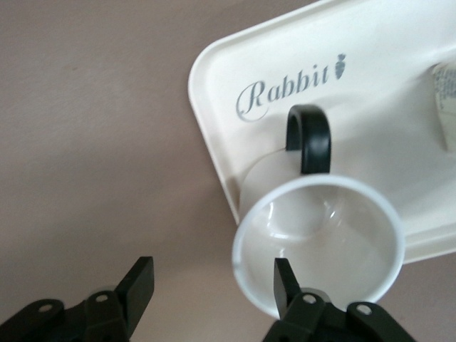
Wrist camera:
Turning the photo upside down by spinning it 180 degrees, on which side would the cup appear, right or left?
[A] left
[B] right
[A] left

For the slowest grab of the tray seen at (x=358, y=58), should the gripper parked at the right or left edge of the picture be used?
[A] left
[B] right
[A] left

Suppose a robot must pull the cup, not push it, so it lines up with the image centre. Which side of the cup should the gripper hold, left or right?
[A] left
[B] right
[A] left

